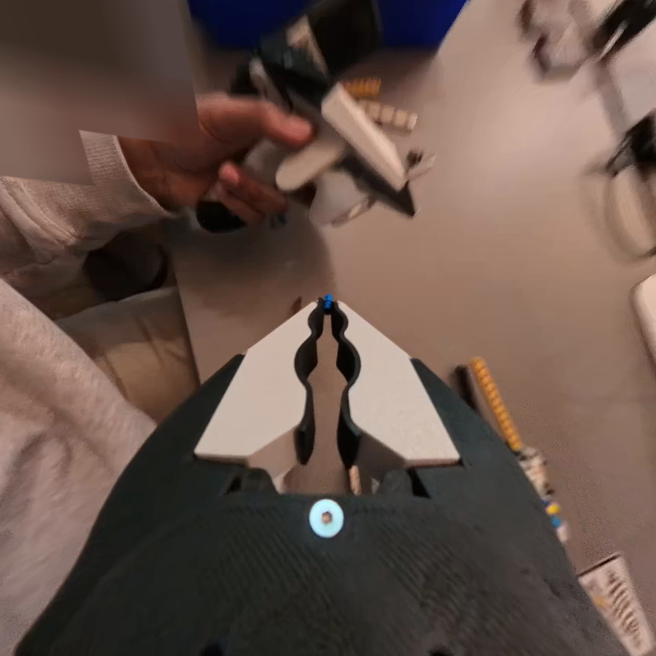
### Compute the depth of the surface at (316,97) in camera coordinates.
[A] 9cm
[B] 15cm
[B] 15cm

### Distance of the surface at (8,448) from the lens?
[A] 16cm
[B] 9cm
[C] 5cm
[A] 16cm

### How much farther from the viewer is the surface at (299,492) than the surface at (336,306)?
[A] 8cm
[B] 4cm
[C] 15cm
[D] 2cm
[C] 15cm

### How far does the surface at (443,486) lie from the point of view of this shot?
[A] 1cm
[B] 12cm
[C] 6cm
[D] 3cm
[C] 6cm

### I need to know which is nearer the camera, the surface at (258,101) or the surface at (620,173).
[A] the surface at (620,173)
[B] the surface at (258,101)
[B] the surface at (258,101)

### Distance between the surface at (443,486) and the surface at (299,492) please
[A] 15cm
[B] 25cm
[B] 25cm

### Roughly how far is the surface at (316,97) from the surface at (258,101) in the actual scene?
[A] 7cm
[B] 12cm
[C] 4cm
[C] 4cm

